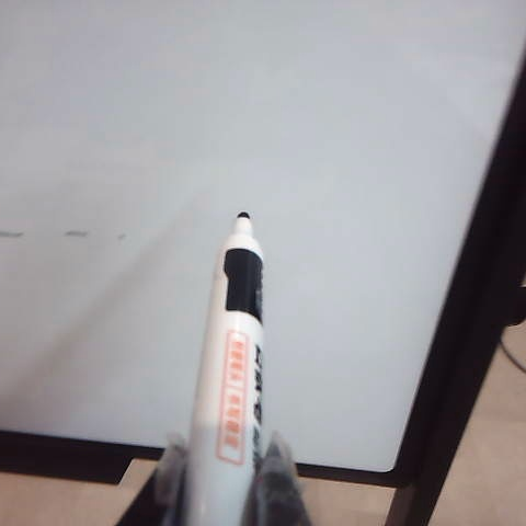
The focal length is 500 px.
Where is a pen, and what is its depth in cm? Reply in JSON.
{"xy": [238, 351], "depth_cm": 11.5}
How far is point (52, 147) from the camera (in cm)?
29.0
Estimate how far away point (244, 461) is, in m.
0.093
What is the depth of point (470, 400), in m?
0.339
